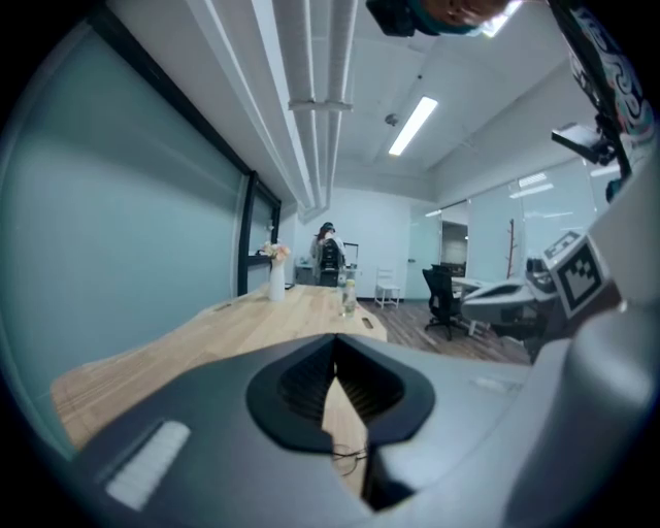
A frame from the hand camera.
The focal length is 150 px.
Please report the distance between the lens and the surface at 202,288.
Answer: 90.9 cm.
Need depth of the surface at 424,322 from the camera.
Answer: 234.2 cm.
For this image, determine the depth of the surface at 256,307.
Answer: 70.7 cm.
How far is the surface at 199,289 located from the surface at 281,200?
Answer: 172.0 cm.
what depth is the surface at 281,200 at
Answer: 218.7 cm.
